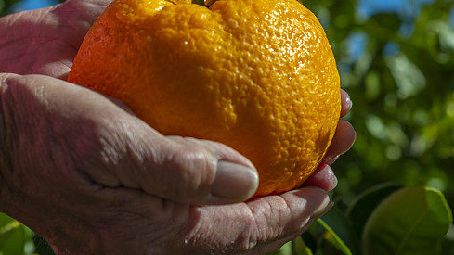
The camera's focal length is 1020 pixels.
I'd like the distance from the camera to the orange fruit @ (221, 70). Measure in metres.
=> 0.382 metres
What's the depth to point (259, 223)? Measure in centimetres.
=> 40.5 centimetres
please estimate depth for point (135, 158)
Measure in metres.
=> 0.367 metres
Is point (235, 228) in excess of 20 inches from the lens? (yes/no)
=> no
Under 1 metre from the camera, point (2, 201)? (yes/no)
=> yes
